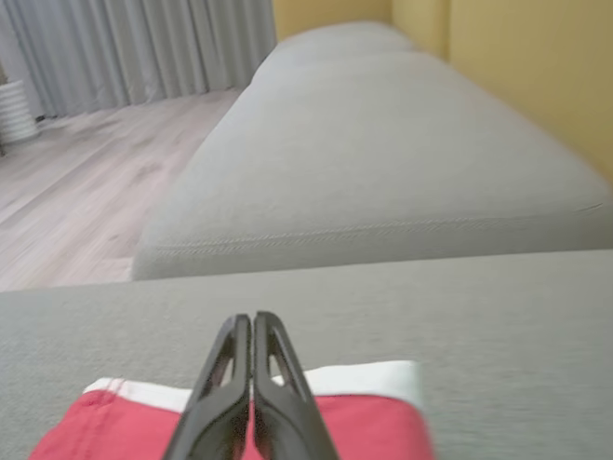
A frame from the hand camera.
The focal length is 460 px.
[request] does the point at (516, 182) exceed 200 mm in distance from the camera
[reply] yes
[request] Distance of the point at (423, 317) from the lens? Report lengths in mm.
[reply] 277 mm or so.
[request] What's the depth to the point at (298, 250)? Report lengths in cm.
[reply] Its depth is about 50 cm.
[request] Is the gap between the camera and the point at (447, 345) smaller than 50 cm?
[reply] yes
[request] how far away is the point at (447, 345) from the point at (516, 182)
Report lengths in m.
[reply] Around 0.33 m, point to point.
